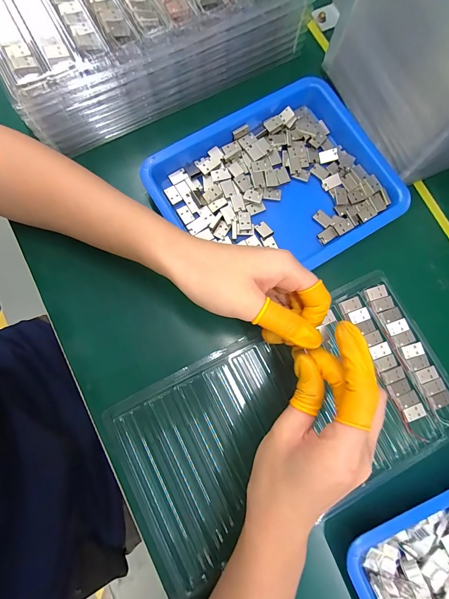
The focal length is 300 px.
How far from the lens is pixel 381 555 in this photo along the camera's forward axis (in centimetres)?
24.1

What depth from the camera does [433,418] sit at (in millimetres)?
270

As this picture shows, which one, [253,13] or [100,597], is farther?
[100,597]

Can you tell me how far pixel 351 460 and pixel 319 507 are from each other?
0.040 metres

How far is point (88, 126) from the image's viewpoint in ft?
0.976

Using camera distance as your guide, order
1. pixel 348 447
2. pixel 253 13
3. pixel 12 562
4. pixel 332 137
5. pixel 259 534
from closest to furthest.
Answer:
pixel 348 447 < pixel 259 534 < pixel 12 562 < pixel 253 13 < pixel 332 137

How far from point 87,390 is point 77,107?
256 mm

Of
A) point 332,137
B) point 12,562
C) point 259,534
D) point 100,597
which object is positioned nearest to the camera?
point 259,534

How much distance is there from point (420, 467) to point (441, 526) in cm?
4.3

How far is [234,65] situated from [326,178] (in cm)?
15.0

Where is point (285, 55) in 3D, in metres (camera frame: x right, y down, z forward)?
(0.067, -0.267, 0.332)

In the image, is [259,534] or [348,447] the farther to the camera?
[259,534]

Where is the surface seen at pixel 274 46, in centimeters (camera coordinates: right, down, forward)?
(5.1, -26.1, 31.4)

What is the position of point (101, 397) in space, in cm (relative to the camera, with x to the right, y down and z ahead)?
(-11.0, 8.8, 27.0)

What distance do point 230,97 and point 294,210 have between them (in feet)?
0.524

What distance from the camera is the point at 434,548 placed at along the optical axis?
0.803 feet

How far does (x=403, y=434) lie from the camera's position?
26.9 centimetres

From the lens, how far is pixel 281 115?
31.0 cm

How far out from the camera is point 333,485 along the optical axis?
0.167 m

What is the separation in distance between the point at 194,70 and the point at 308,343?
11.04 inches

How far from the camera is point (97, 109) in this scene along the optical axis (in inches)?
11.15

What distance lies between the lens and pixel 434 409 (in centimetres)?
27.1

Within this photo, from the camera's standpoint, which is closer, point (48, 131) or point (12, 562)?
point (12, 562)
